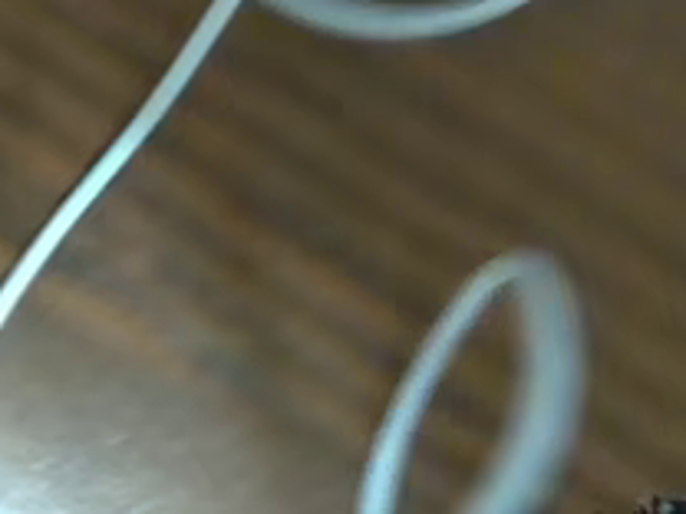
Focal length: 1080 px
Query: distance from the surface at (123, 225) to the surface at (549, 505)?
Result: approximately 8.1 centimetres
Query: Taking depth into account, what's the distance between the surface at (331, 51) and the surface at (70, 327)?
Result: approximately 5.8 centimetres
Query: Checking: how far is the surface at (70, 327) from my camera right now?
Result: approximately 15.7 centimetres
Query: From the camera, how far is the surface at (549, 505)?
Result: approximately 18.1 centimetres
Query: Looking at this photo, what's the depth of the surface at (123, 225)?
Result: approximately 15.9 centimetres
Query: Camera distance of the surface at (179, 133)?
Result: approximately 16.1 centimetres
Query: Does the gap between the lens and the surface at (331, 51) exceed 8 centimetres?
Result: yep
